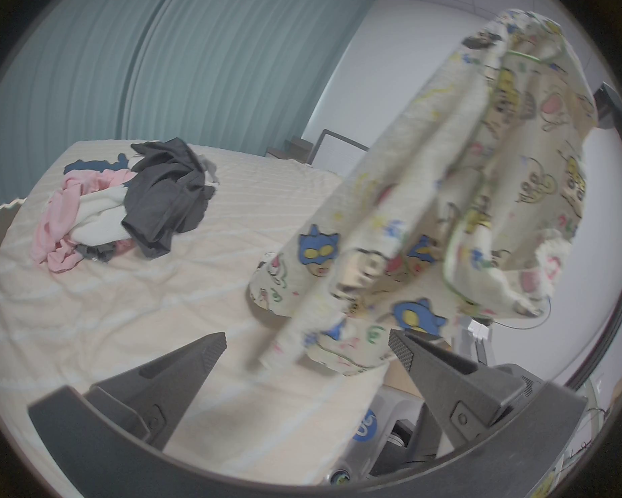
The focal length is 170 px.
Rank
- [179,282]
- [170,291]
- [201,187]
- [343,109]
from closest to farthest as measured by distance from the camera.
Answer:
[170,291], [179,282], [201,187], [343,109]

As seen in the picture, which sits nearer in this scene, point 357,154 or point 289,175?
point 289,175

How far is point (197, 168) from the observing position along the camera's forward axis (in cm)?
31.0

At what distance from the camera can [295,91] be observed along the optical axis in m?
1.40

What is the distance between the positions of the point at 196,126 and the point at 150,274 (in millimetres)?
1446

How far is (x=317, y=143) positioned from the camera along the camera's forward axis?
1696mm

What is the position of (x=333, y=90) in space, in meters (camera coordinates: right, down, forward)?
(0.255, -1.708, 1.462)

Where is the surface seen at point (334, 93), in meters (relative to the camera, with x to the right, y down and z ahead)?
(0.261, -1.671, 1.470)

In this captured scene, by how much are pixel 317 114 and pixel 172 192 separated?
2013 millimetres

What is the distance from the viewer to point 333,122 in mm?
1562

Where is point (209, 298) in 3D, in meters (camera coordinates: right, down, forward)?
(-0.164, 0.079, 0.250)

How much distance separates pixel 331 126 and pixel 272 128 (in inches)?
24.53

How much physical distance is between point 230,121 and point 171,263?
5.023ft

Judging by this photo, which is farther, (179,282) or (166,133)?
(166,133)

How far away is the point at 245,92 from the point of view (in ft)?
3.58

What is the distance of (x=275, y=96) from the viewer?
1280 millimetres

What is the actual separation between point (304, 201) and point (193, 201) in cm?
57.4

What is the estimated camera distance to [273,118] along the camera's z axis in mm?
1492

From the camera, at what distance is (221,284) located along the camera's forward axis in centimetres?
28.0

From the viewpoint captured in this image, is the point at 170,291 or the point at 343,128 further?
the point at 343,128

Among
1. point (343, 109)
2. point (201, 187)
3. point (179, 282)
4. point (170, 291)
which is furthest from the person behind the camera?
point (343, 109)

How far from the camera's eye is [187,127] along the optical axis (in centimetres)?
99.0

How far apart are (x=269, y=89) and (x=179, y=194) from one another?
1.63 m
